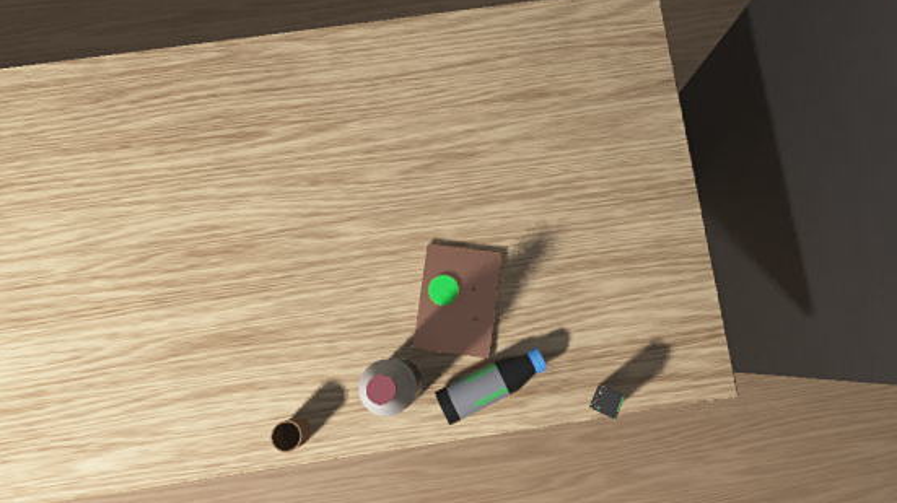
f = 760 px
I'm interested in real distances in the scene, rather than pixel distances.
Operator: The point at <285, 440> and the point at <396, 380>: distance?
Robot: 22.2 centimetres
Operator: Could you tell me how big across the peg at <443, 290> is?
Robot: 3.7 centimetres
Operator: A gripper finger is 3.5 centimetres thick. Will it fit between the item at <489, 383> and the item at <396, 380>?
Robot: No
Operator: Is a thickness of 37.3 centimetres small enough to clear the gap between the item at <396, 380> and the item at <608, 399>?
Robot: No
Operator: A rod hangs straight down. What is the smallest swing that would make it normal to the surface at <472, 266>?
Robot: 0°
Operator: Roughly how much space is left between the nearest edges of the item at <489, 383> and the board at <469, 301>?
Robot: 0.9 centimetres
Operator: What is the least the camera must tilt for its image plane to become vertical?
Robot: 82°
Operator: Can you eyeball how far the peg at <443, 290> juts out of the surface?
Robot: 0.7 centimetres
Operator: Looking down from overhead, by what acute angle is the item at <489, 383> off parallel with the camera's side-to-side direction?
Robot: 26°
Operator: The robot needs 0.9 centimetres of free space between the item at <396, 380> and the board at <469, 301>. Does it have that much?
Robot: Yes
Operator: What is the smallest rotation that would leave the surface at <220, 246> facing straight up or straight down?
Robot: 0°
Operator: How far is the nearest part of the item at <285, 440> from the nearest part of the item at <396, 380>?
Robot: 8.8 centimetres
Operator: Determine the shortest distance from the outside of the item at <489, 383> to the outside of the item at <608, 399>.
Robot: 6.8 centimetres
